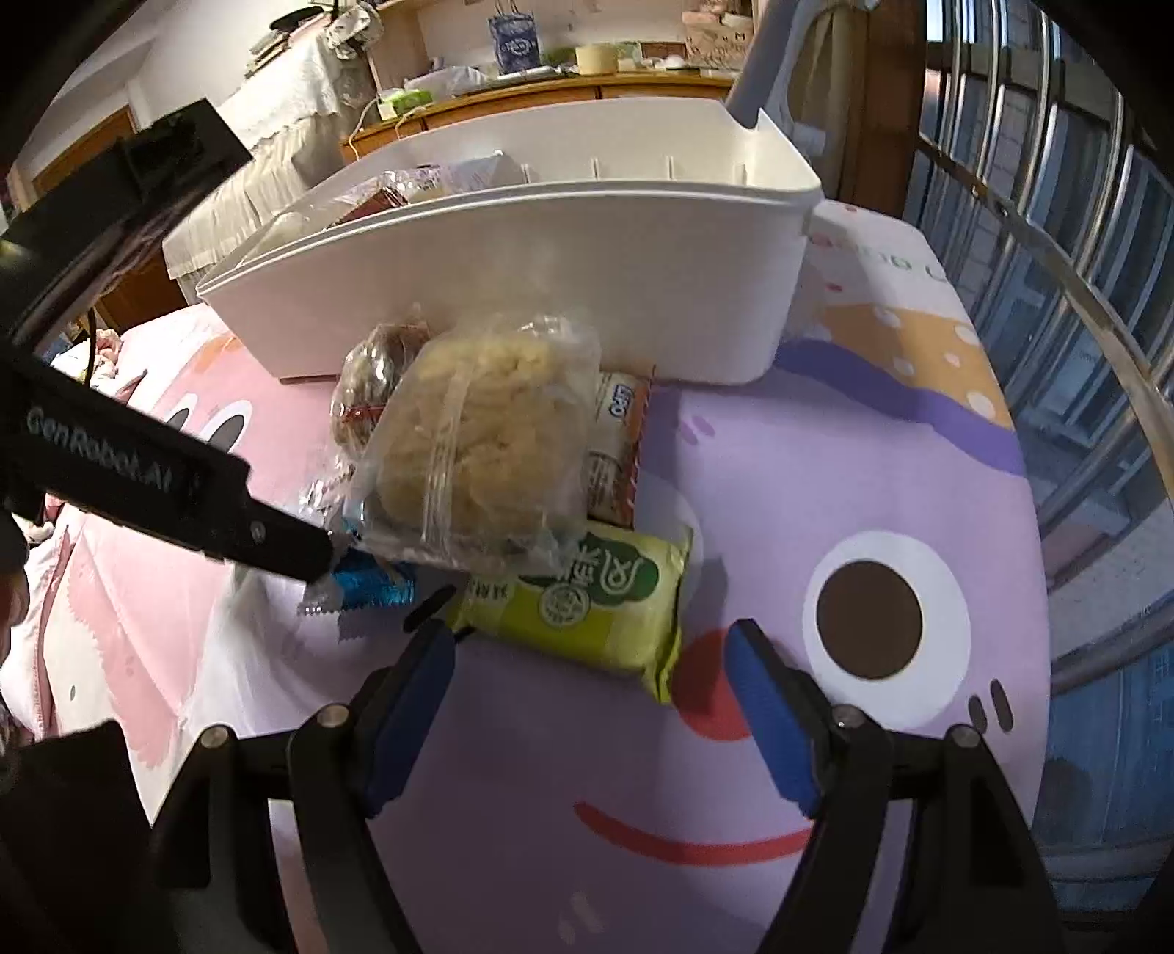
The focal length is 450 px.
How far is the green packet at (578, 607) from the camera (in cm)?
12.5
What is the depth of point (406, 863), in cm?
9.5
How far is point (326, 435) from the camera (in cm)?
19.4
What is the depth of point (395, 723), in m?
0.07
